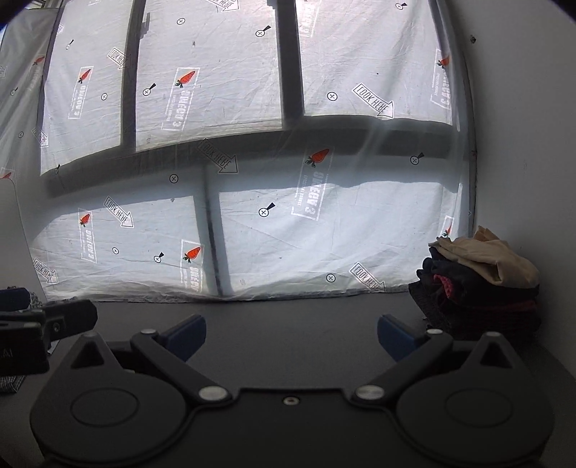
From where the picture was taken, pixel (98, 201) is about 76.4 centimetres away.
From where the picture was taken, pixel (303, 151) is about 72.4 centimetres away.
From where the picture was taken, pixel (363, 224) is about 80.6 centimetres away.
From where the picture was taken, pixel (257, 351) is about 60.2 centimetres away.
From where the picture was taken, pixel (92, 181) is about 73.9 centimetres away.
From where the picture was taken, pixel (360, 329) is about 65.9 centimetres away.
